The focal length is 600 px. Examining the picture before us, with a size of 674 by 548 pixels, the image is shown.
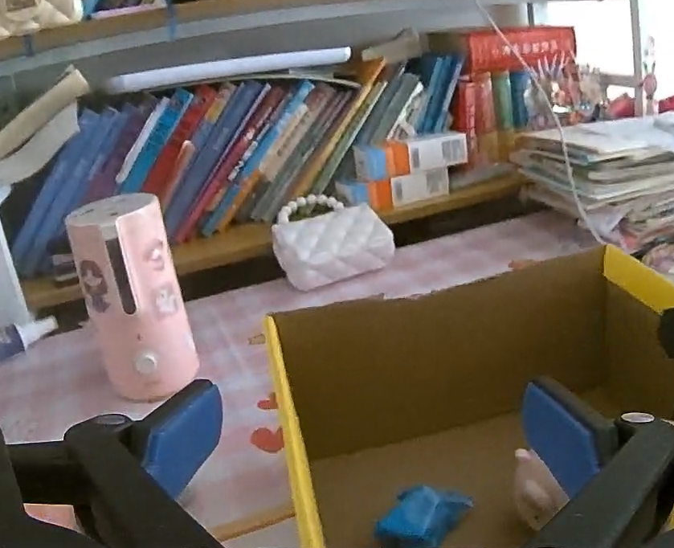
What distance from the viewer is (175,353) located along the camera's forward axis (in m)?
0.502

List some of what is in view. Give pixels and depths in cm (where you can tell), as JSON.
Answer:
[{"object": "bookshelf", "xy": [253, 11], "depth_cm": 66.3}, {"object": "pink pig toy", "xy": [534, 481]}, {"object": "white quilted purse", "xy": [333, 244], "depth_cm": 66.3}, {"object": "pink cylinder", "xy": [132, 300], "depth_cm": 46.2}, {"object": "blue toy", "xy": [422, 513], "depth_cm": 31.3}]

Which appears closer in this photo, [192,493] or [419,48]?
[192,493]

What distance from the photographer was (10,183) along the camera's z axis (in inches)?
24.24

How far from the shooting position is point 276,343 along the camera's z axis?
0.333 metres

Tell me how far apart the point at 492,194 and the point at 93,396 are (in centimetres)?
58.1

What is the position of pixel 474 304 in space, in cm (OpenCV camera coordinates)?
(8.8, 2.0, 38.0)

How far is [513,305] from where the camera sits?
15.17 inches

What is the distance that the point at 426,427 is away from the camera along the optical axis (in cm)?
41.2

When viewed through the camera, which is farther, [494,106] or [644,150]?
[494,106]

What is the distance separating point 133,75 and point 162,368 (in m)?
0.336

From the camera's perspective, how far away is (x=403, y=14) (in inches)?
34.90

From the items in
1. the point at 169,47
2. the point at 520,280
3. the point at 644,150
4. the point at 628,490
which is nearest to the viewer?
the point at 628,490

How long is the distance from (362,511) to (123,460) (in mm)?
297

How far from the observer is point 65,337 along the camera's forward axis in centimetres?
63.0

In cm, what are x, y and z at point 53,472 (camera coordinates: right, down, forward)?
(-4.7, 3.3, 8.7)

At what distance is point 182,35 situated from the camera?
71.3cm

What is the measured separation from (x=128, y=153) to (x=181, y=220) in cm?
11.0
